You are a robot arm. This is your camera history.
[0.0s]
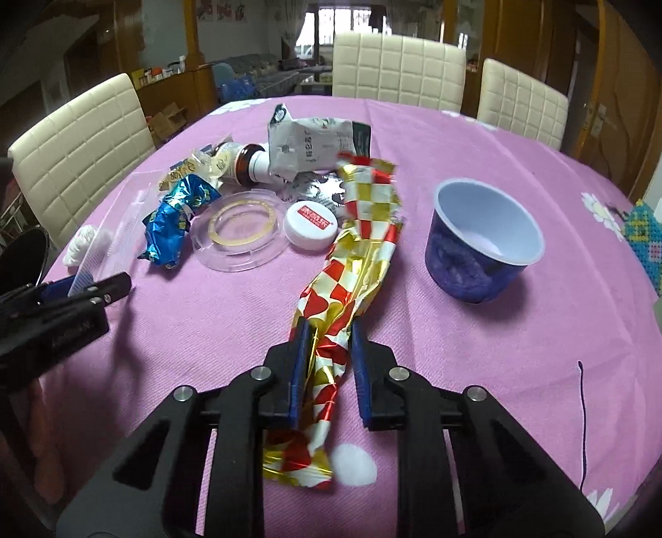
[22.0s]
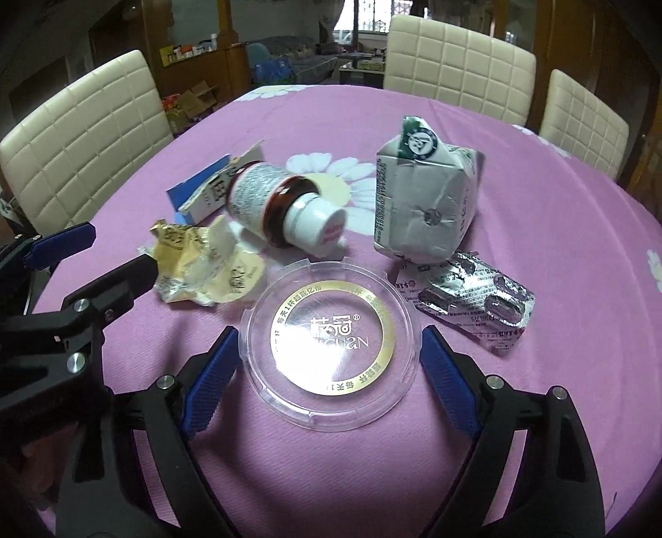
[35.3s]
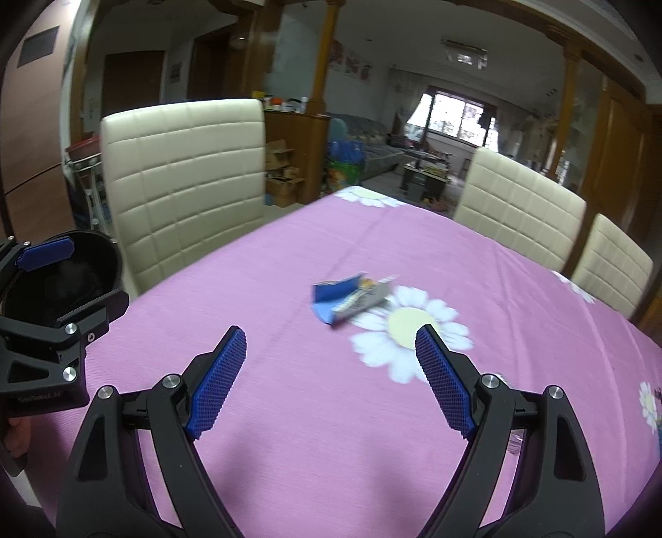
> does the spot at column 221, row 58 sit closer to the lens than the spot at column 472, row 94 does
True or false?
True
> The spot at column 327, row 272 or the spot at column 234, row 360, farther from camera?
The spot at column 327, row 272
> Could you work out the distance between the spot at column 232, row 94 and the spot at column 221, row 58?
103.3 cm
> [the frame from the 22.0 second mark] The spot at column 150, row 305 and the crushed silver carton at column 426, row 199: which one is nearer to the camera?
The crushed silver carton at column 426, row 199
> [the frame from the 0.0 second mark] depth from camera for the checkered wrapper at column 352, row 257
14.3 cm
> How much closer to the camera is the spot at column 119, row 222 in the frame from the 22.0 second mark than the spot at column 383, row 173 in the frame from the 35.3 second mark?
370.2 cm
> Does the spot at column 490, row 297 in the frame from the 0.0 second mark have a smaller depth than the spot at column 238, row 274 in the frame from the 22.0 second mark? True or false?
False
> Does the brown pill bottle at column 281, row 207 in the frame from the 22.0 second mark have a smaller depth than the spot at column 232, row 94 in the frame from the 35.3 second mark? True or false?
True
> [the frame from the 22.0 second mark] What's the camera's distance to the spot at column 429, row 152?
8.1 cm
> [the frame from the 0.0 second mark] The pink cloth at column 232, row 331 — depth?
14.2 cm
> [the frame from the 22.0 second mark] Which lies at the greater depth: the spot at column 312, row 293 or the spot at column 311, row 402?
The spot at column 312, row 293
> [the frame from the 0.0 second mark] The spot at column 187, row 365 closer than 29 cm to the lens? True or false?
True
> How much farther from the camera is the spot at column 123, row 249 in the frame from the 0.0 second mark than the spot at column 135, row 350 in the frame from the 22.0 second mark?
7.4 cm
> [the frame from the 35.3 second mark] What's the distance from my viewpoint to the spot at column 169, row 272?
48.2 cm
